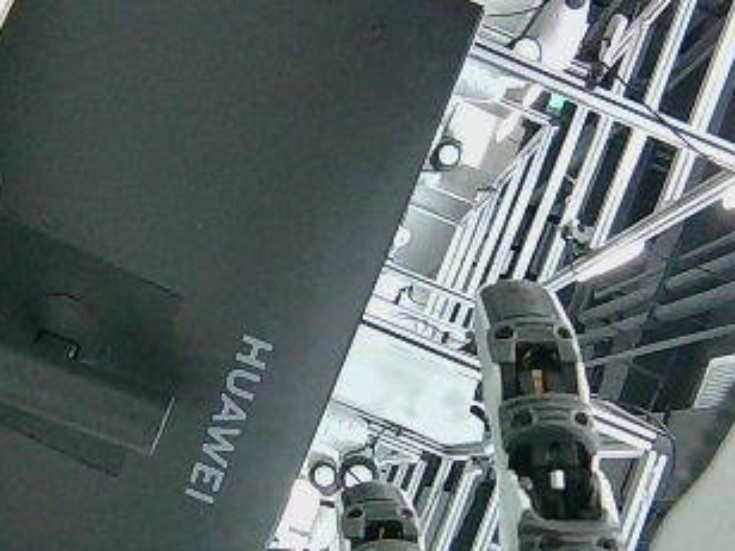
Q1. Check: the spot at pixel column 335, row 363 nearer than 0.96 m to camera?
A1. yes

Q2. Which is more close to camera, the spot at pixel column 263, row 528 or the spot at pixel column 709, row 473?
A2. spot at pixel column 709, row 473

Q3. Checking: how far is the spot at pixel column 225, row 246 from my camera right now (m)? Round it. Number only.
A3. 0.63

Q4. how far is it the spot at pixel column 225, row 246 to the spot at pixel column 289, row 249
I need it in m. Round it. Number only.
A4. 0.04

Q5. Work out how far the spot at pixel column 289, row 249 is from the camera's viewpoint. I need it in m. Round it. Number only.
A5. 0.62

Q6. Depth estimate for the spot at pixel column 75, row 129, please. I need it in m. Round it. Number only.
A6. 0.63

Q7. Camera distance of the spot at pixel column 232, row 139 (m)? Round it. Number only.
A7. 0.62

